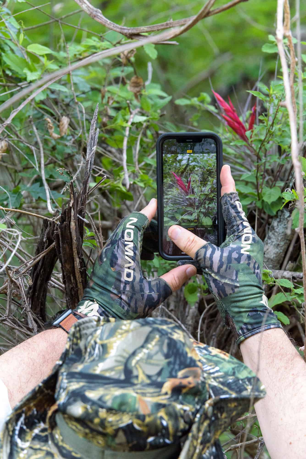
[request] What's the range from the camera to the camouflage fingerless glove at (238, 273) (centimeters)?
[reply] Around 67.3 centimeters.
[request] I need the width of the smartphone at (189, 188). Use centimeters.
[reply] Around 8.4 centimeters.
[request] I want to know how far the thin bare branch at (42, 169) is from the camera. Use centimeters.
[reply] Around 85.5 centimeters.
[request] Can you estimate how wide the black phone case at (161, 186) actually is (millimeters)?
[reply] Around 83 millimeters.
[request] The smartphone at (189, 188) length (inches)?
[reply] Around 6.6 inches.
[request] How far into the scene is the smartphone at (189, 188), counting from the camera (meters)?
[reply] Around 0.754 meters.
